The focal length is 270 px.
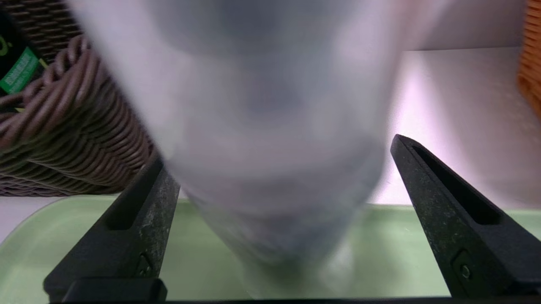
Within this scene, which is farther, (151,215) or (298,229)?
(298,229)

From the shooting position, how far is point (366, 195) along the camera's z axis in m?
0.157

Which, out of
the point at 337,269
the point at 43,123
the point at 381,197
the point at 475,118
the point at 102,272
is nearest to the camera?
the point at 102,272

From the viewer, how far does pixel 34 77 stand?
199mm

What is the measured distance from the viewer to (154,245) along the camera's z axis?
8.2cm

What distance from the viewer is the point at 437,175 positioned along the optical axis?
93 mm

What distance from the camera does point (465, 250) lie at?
2.95 inches

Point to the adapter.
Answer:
[271,127]

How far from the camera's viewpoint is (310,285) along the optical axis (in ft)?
0.418

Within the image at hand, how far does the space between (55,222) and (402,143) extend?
207 mm

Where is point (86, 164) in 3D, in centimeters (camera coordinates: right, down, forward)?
(-9.1, 0.7, 13.5)

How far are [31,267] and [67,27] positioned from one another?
20.5 cm

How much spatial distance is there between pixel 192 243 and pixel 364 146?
0.121 m

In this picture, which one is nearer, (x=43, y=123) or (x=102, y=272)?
(x=102, y=272)

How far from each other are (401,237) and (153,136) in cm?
15.5

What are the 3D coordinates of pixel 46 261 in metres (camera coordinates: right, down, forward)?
(-0.132, 0.066, 0.161)

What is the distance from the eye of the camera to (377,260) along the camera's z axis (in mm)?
138

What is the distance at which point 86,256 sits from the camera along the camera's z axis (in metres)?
0.065
